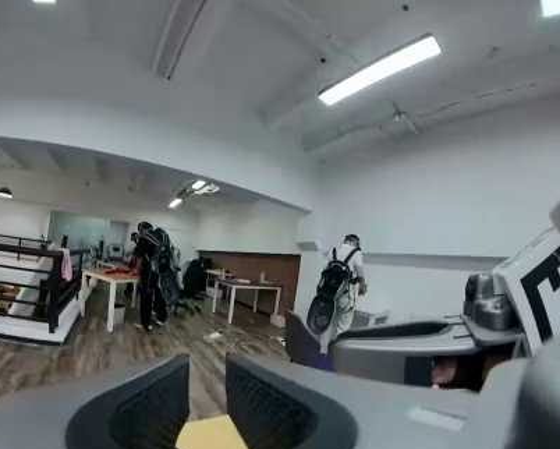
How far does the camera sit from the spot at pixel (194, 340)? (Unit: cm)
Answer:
Roughly 240.3 centimeters from the viewpoint.
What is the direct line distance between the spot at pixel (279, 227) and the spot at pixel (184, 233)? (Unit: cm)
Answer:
Approximately 315.2 centimeters.
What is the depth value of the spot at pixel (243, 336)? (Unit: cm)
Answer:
I'd say 298.8 centimeters.
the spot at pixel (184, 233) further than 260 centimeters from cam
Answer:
Yes.
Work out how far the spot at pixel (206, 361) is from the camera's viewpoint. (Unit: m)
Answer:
1.922 meters or so.
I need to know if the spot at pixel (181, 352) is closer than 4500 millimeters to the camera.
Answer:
Yes.
